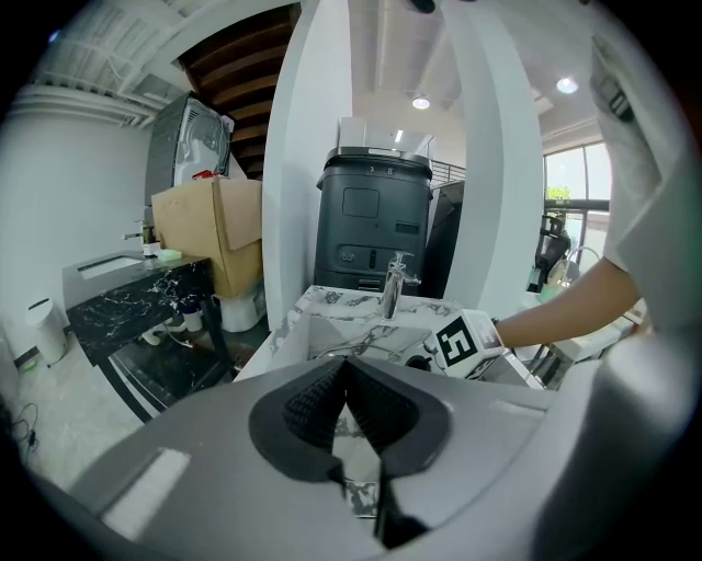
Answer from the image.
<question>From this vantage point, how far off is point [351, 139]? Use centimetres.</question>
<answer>Looks like 150.9 centimetres.</answer>
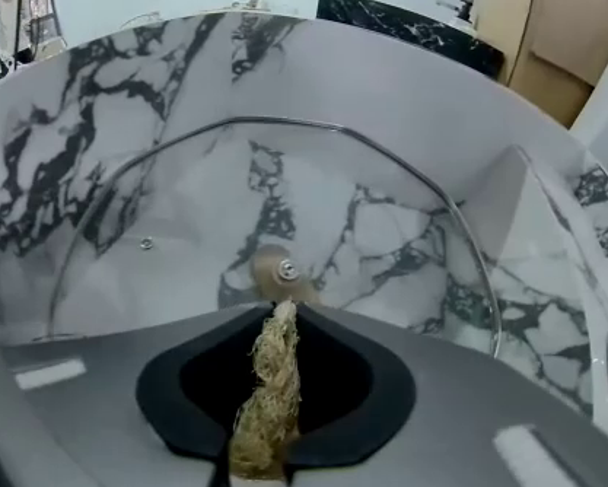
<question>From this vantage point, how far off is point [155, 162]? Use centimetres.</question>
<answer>Looks like 17.1 centimetres.</answer>
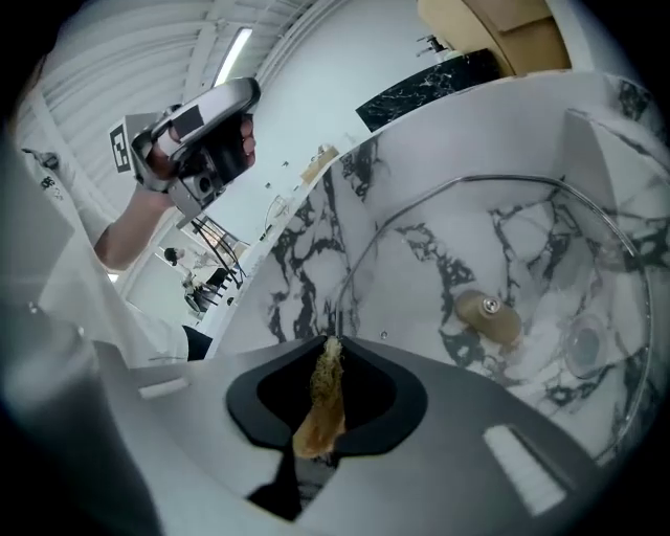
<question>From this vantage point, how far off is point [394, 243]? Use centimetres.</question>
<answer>Looks like 26.8 centimetres.</answer>
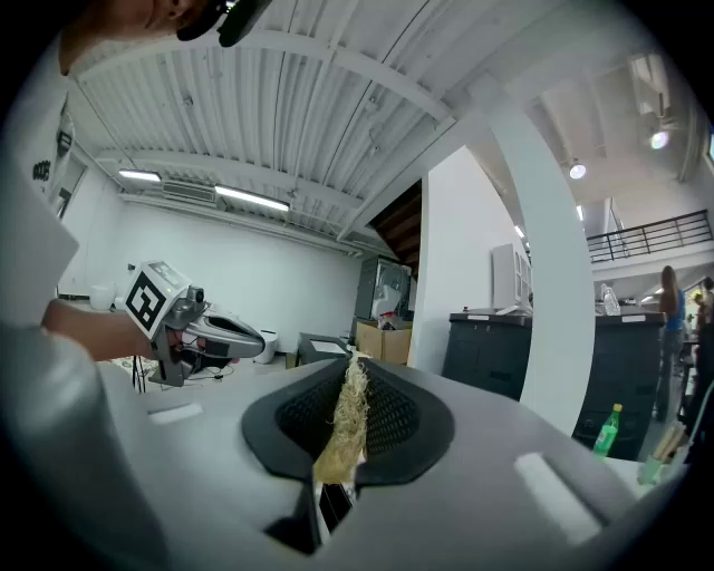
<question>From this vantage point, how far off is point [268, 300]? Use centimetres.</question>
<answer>Looks like 328.0 centimetres.</answer>
